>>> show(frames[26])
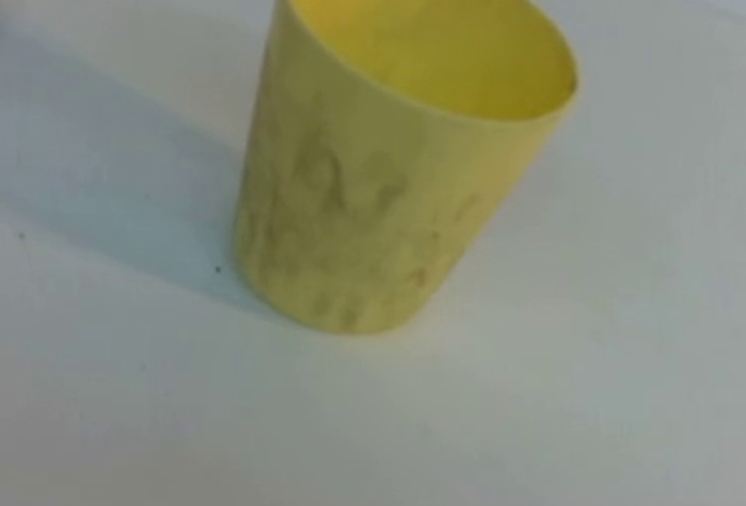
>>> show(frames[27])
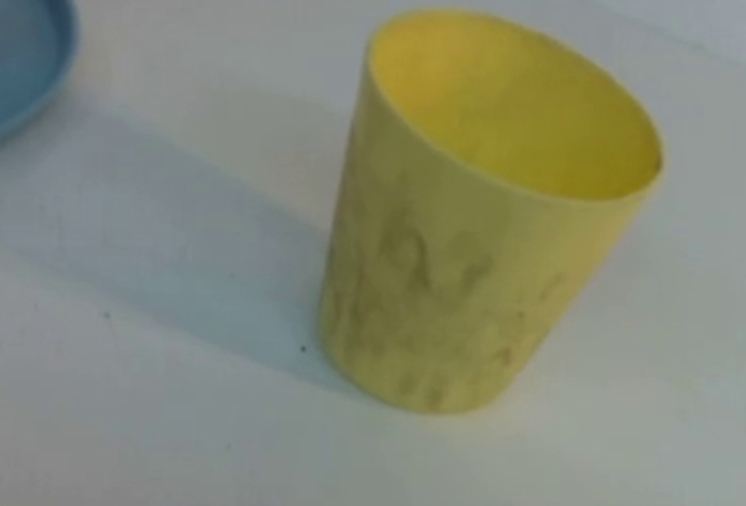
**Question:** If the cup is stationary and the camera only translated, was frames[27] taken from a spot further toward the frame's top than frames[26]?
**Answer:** Yes.

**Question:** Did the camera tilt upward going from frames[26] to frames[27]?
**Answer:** Yes.

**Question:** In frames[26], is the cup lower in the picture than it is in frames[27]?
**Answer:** No.

